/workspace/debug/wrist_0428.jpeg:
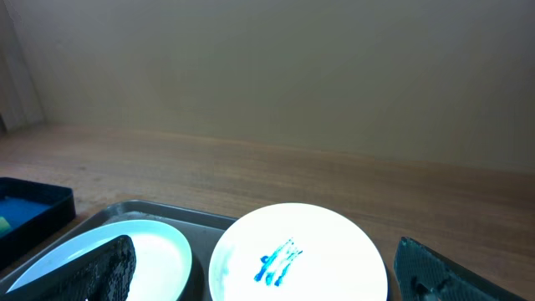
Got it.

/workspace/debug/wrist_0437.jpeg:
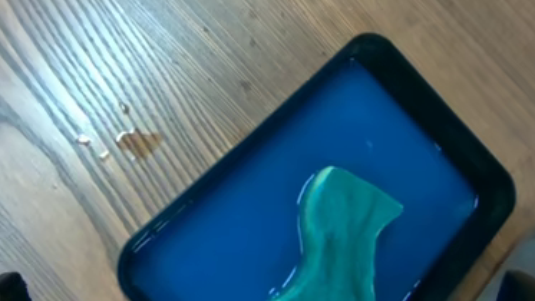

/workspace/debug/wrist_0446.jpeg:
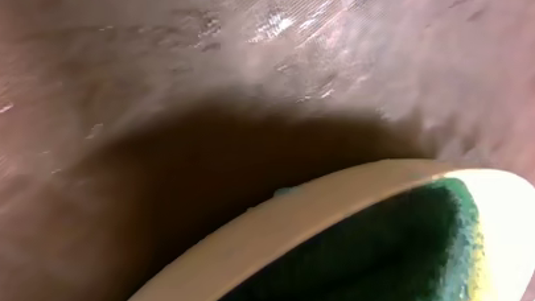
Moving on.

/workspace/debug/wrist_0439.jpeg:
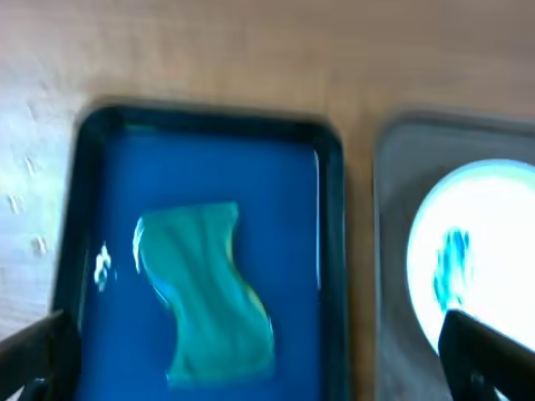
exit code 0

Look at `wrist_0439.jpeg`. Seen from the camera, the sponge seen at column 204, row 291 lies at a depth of 24.2 cm.
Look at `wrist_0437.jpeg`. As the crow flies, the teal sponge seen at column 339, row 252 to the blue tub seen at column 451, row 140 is 14.4 cm.
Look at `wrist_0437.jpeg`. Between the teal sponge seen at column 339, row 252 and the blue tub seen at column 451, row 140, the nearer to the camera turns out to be the teal sponge.
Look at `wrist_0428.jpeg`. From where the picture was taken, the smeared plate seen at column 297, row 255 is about 31.6 cm away.
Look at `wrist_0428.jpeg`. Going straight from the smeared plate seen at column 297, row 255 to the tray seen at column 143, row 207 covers 25.5 cm.
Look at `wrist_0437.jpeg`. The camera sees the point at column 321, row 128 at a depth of 38.3 cm.
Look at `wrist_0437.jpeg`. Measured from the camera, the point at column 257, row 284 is 34.2 cm away.
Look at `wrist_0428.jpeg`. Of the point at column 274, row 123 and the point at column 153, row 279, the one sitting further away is the point at column 274, row 123.
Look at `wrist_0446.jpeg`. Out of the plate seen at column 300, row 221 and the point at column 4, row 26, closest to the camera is the point at column 4, row 26.
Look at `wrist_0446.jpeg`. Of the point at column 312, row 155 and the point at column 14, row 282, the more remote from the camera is the point at column 312, row 155.
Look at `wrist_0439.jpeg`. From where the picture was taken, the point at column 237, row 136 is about 29.2 cm away.
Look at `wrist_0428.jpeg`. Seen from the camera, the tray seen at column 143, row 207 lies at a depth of 42.4 cm.
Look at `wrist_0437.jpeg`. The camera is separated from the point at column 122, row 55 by 35.2 cm.
